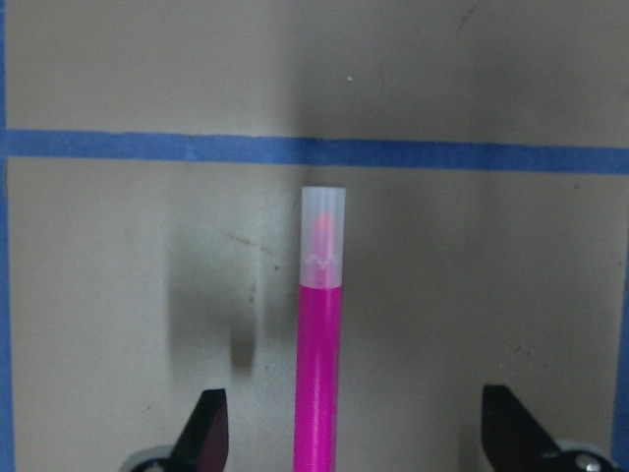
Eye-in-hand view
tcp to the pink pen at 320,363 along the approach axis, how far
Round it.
0.01 metres
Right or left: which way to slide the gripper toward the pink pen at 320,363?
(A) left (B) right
(A) left
